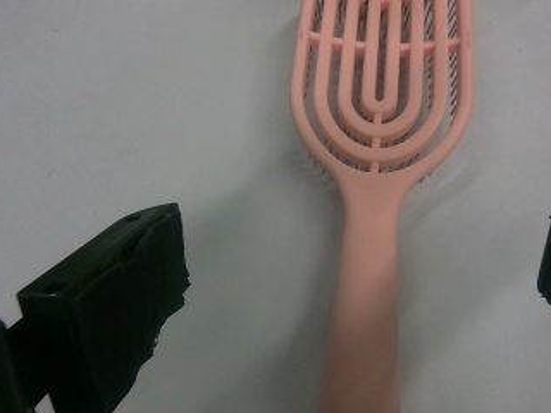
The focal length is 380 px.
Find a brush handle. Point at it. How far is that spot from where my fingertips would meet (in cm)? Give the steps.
Where the fingertips would meet: pixel (359, 231), depth ≈ 11.4 cm
Brush handle: pixel (360, 386), depth ≈ 11.8 cm
Forward = object depth − fingertip depth = 11.8 − 11.4 = 0.4 cm
Right of the fingertips ≈ 0.1 cm
Down from the fingertips ≈ 5.0 cm
Distance = √(forward² + right² + down²) = √(0.4² + 0.1² + 5.0²) = 5.0 cm
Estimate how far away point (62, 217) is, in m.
0.18
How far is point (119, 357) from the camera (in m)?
0.07
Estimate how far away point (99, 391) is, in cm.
6.2
